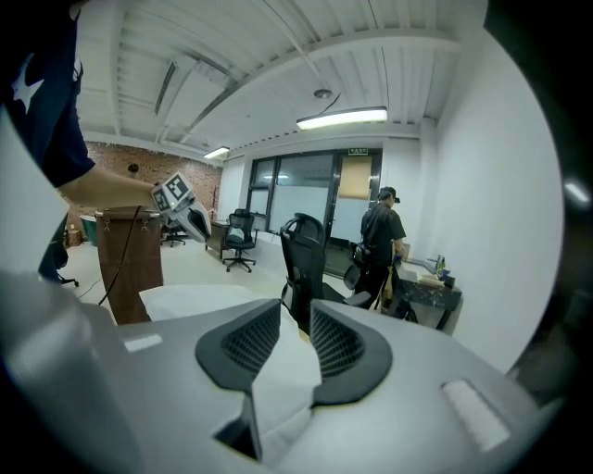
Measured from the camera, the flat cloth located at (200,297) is 0.32 m away.
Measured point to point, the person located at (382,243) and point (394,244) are 0.14 m apart.
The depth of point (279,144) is 2.95 m.
